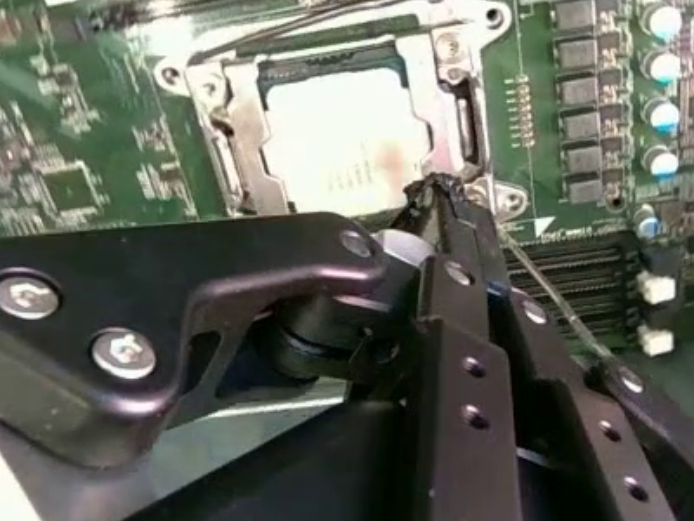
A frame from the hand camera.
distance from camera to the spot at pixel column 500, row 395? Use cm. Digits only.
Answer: 8.9
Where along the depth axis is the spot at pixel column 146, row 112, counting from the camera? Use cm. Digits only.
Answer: 21.4
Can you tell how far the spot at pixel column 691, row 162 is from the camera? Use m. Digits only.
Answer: 0.203
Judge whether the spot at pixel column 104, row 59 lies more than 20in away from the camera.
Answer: no
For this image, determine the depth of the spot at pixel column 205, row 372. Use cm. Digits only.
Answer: 9.7
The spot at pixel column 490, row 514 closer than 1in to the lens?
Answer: no
